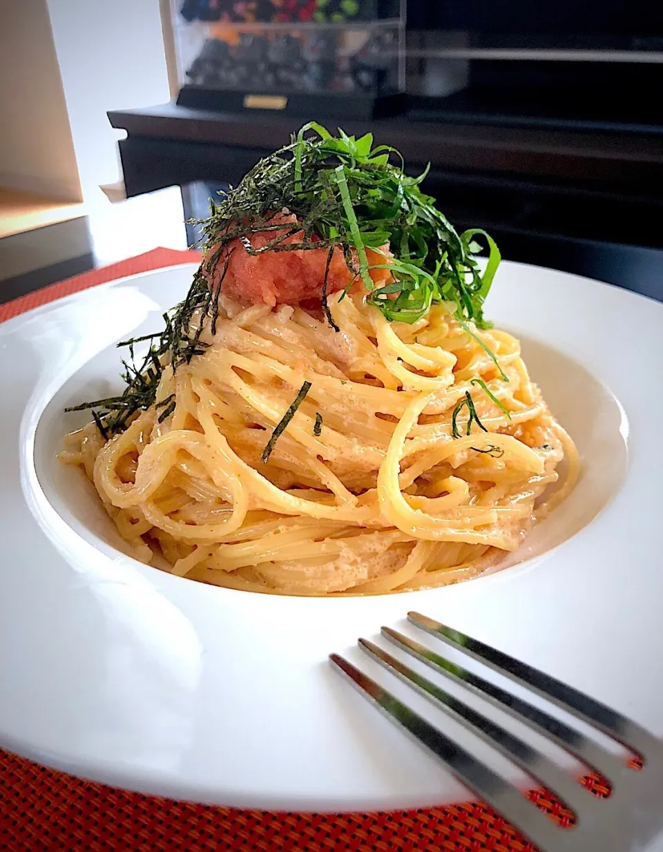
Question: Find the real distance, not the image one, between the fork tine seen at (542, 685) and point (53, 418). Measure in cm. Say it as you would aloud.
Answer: fifteen centimetres

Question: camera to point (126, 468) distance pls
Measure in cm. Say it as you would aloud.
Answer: twenty-six centimetres

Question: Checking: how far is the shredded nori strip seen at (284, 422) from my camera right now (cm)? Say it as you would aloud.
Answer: twenty-three centimetres

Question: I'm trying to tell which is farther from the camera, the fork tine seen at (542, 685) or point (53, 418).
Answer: point (53, 418)

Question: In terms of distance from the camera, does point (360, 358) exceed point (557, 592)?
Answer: yes

